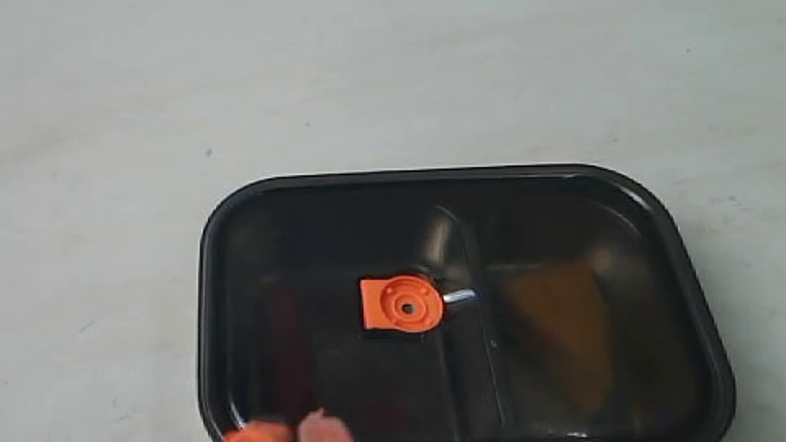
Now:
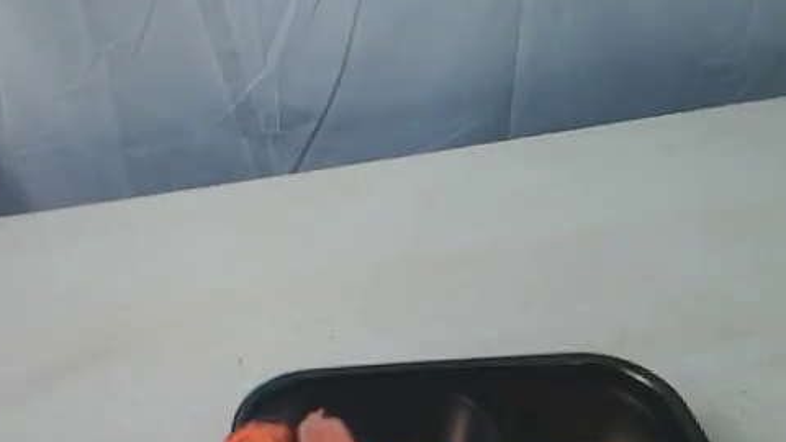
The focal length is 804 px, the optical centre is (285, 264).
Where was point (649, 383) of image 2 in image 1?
[641, 202]
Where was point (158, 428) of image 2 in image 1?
[121, 225]
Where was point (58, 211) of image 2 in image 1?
out of view
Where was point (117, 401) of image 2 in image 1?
[76, 194]
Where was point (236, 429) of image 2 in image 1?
[204, 242]
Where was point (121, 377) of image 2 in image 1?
[80, 166]
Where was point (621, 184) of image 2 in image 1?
out of view
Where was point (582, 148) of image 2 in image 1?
out of view
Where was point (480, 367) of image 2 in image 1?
[466, 179]
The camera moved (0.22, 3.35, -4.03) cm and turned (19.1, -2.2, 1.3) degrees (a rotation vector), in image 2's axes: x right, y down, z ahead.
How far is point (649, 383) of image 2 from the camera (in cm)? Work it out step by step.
Match in image 1: (641, 202)
Lens distortion: small
Without the rotation = (641, 202) rotated by (-19.1, 2.2, -1.3) degrees = (691, 467)
Parallax in y = 467 - 383 = 84 px
Pixels from centre = 467 - 264 = 203 px
Depth = (focal length · move down - pixels from centre · move ahead) / parallax = (804 · 3.35 - 203 · (-4.03)) / 84 = (2693.4 - (-818.09)) / 84 = 3511.49 / 84 = 41.8 cm
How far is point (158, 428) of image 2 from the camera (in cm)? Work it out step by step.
Match in image 1: (121, 225)
Lens distortion: small
Without the rotation = (121, 225) rotated by (-19.1, 2.2, -1.3) degrees = (149, 502)
Parallax in y = 502 - 428 = 74 px
Pixels from centre = 502 - 264 = 238 px
Depth = (focal length · move down - pixels from centre · move ahead) / parallax = (804 · 3.35 - 238 · (-4.03)) / 74 = (2693.4 - (-959.14)) / 74 = 3652.54 / 74 = 49.4 cm
